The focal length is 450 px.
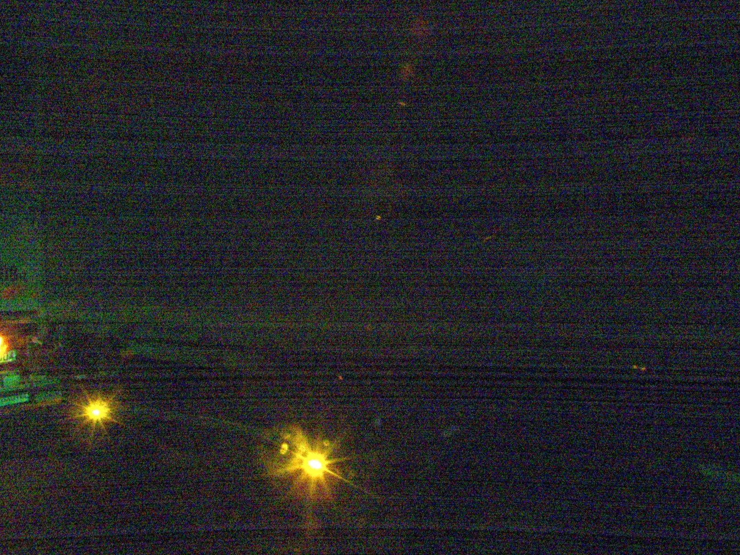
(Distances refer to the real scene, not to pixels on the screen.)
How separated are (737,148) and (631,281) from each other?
1.36 ft

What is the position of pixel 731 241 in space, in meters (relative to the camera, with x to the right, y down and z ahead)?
(0.96, -0.09, 1.24)

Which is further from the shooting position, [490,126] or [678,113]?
[490,126]

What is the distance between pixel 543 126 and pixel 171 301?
1999 millimetres

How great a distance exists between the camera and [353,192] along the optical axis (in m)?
1.81

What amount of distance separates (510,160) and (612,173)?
0.29 m

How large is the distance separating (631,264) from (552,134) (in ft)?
1.71

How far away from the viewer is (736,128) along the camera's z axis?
4.05ft

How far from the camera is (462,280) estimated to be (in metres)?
1.56

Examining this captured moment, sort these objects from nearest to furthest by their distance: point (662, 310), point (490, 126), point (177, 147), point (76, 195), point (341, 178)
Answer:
point (662, 310), point (490, 126), point (341, 178), point (177, 147), point (76, 195)

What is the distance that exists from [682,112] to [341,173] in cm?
113

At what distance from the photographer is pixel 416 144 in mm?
1664

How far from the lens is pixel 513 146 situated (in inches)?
59.0

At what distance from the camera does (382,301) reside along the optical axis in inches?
71.8

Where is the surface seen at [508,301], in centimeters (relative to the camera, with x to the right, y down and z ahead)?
(45, 8, 151)

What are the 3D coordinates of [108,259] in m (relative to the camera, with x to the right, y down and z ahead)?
(-1.59, -0.10, 2.70)

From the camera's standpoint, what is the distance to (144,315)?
2.54 metres

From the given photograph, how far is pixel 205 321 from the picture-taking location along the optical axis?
2.18 meters

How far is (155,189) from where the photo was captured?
2.53 metres

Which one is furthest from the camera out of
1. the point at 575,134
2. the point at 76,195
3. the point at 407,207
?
the point at 76,195

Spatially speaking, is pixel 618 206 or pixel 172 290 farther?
pixel 172 290

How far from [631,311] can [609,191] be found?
0.36m

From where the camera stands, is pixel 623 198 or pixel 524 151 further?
pixel 524 151
